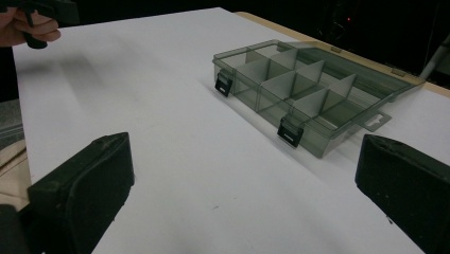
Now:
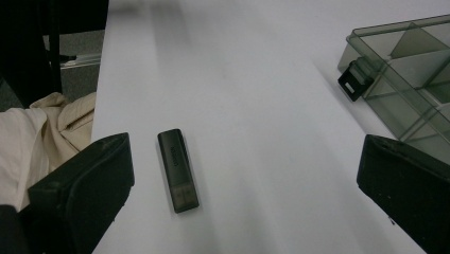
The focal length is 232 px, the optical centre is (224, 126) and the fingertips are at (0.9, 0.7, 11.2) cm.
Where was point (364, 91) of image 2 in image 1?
[230, 89]
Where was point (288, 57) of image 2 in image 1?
[180, 80]
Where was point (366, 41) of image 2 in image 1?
[224, 61]
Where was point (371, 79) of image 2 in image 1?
[230, 80]
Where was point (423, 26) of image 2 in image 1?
[255, 49]
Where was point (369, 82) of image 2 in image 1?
[230, 82]
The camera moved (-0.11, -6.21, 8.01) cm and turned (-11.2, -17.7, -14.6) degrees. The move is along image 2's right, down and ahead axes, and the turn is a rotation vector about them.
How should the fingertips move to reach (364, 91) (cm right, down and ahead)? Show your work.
Same point in image 1: (230, 89)
Lens distortion: small
Without the rotation = (230, 89) rotated by (11.2, 17.7, 14.6) degrees = (323, 49)
Disparity in y = 49 − 91 = -42 px
Pixels from centre = 49 − 126 = -77 px
Depth = (focal length × move down − pixels from centre × move ahead) / disparity = (232 × (-6.21) − (-77) × 8.01) / (-42) = (-1440.72 − (-616.77)) / (-42) = -823.95 / (-42) = 19.6 cm
Right of the camera ≈ 12.0 cm
Down from the camera ≈ -3.0 cm
From the fingertips = (right, down, depth) − fingertips = (12.0, -3.0, 19.6) − (0.9, 0.7, 11.2) = (11.1, -3.7, 8.4) cm
Would closing now pinch that exact spot? no
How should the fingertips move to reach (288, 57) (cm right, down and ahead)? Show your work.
Same point in image 1: (180, 80)
Lens distortion: small
Without the rotation = (180, 80) rotated by (11.2, 17.7, 14.6) degrees = (271, 30)
Disparity in y = 30 − 57 = -27 px
Pixels from centre = 30 − 126 = -96 px
Depth = (focal length × move down − pixels from centre × move ahead) / disparity = (232 × (-6.21) − (-96) × 8.01) / (-27) = (-1440.72 − (-768.96)) / (-27) = -671.76 / (-27) = 24.9 cm
Right of the camera = (x − centre x) × depth / focal length = (288 − 224) × 24.9 / 232 = 6.9 cm
Down from the camera = (y − centre y) × depth / focal length = (57 − 126) × 24.9 / 232 = -7.4 cm
From the fingertips = (right, down, depth) − fingertips = (6.9, -7.4, 24.9) − (0.9, 0.7, 11.2) = (6.0, -8.1, 13.7) cm
Would closing now pinch that exact spot? no
